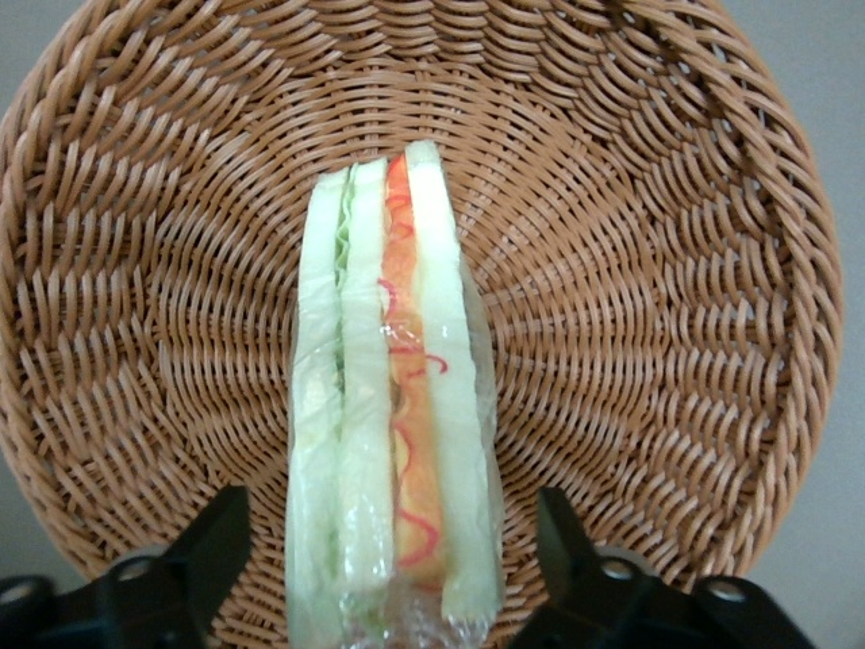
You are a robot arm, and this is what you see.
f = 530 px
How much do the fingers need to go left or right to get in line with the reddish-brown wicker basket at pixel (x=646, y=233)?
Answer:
right by 9.5 centimeters
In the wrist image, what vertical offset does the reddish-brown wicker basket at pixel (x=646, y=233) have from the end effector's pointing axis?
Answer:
up by 8.3 centimeters
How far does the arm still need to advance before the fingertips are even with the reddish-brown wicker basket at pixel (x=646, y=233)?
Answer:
5.6 centimeters
